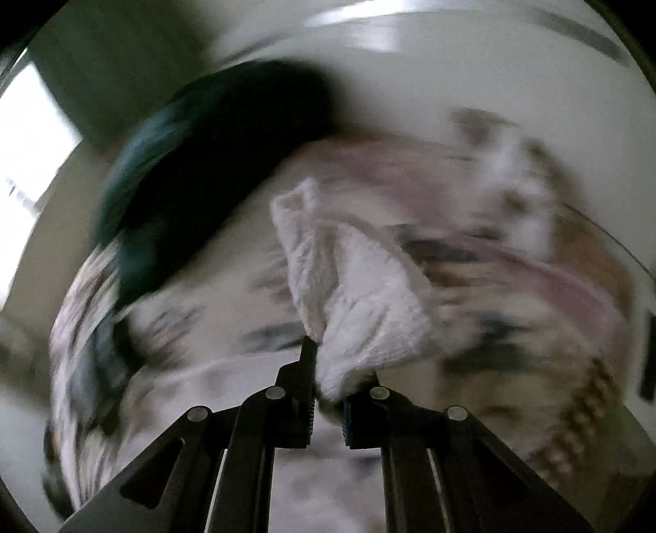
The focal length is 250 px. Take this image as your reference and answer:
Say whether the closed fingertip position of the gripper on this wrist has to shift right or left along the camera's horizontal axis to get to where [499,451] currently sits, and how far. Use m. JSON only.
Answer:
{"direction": "right", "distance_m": 0.048}

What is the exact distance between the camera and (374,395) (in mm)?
79

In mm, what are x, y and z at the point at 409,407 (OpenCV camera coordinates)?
(28, 43, 72)

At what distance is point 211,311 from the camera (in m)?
0.47

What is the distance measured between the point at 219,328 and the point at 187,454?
1.389 ft

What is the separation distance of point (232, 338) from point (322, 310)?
0.36 m

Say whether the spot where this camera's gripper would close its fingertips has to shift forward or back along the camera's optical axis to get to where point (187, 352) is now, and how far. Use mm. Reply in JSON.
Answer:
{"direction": "forward", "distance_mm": 310}

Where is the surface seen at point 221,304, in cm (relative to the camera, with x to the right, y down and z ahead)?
(-20.0, 5.2, 46.7)

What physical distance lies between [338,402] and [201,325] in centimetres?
45.6

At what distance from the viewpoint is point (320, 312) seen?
0.11m

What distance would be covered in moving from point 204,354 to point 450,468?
465mm

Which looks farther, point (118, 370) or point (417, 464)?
point (118, 370)

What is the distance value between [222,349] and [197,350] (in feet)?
0.22

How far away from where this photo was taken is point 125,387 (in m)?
0.42

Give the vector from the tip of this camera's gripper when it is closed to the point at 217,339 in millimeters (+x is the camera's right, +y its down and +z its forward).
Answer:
(-197, 76, 301)

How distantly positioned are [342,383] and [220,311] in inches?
16.94

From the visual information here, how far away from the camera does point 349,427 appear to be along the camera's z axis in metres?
0.07

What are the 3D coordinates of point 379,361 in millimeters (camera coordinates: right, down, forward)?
(20, 31, 87)

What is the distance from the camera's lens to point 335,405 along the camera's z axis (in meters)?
0.08

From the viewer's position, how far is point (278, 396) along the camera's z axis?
76mm

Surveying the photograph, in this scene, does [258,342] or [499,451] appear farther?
[258,342]

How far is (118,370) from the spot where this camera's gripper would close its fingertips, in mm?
620

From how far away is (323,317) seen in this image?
0.11 meters

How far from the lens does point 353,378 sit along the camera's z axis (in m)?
0.09
